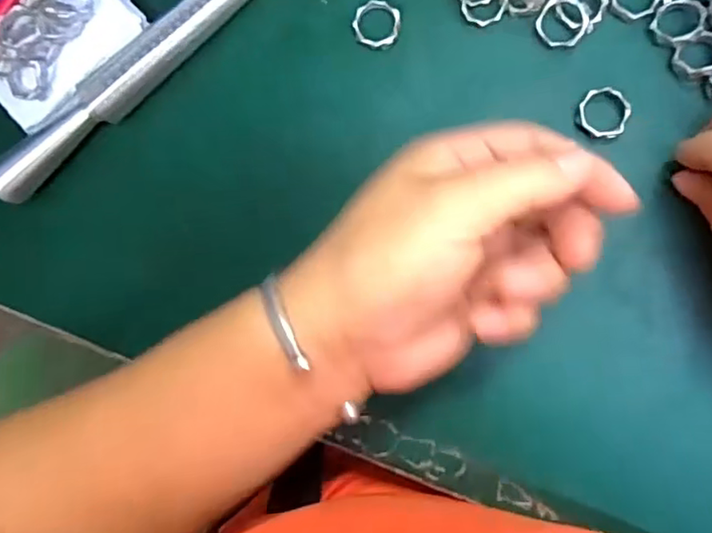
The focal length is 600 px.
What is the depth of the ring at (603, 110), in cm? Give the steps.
Edge pixels: (574, 113), (632, 113)
Actual span ≈ 2.5 cm
Apparent span = 632 − 574 = 58 px
Depth = focal length × actual span / apparent span = 600 × 2.5 / 58 = 25.9 cm
